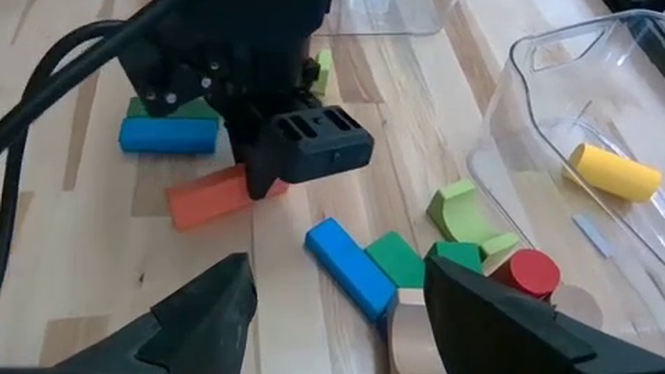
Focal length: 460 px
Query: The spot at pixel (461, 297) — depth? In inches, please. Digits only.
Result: 3.5
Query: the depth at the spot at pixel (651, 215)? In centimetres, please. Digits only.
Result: 39.6
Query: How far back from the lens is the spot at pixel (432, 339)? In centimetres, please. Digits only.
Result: 27.3
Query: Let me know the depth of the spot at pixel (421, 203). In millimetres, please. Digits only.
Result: 370
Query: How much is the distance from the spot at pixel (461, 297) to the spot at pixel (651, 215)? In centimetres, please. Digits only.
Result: 39.2
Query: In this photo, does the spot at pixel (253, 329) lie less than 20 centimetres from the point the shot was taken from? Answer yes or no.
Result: no
